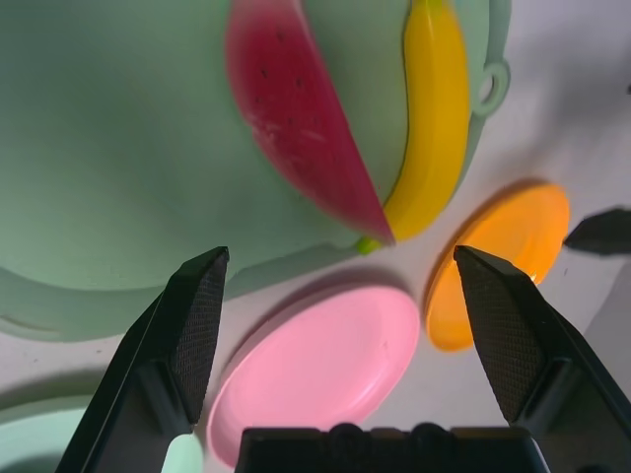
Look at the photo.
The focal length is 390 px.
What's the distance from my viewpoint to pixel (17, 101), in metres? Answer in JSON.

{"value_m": 0.140}

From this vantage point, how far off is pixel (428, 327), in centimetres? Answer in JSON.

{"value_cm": 35.3}

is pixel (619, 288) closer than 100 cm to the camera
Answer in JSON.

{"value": true}

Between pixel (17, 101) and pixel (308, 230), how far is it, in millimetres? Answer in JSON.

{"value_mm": 148}

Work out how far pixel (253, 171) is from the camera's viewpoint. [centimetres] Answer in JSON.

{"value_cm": 20.2}

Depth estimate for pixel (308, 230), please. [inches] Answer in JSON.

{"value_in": 9.2}

